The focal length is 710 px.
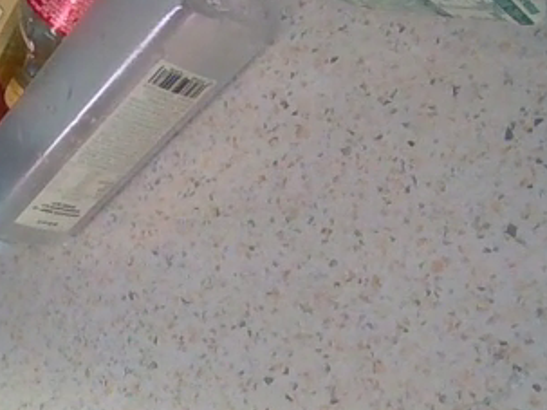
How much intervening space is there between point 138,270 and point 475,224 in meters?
0.174

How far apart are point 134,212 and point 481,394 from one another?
0.195 metres

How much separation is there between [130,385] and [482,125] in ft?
0.659

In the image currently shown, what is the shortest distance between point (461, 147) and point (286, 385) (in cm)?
11.0

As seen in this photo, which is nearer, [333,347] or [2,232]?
[333,347]

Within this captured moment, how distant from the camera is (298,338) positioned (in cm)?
27.5

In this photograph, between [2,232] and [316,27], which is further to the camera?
[2,232]

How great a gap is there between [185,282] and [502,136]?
154mm

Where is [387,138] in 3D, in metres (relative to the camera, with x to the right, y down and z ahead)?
(0.041, -0.024, 0.265)

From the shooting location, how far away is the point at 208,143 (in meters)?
0.329

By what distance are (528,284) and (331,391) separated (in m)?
0.081

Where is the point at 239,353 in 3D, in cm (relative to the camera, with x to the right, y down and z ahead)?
(-1.5, 6.1, 29.4)

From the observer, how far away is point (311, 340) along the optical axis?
27.1 cm

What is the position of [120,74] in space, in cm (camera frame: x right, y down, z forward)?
(-6.5, -5.5, 29.4)

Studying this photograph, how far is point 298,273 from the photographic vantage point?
0.281 m

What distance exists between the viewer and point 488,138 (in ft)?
0.786

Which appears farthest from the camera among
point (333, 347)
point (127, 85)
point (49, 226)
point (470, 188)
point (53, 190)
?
point (49, 226)

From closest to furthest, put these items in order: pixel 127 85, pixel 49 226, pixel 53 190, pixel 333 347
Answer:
pixel 333 347 → pixel 127 85 → pixel 53 190 → pixel 49 226

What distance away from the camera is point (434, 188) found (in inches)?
9.80

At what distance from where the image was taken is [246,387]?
11.35 inches

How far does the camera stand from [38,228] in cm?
35.7

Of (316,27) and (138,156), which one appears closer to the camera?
(316,27)

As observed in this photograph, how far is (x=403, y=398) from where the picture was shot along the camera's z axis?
24.3cm
